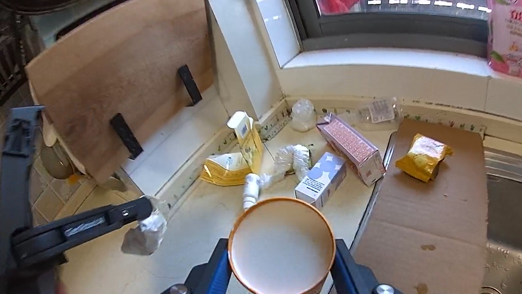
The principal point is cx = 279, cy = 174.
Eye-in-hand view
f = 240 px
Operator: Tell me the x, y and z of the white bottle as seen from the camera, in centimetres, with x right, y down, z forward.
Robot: (-4.5, 1.8, 36.7)
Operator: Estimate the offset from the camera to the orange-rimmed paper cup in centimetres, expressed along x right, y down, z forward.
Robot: (0.1, 3.2, 10.5)
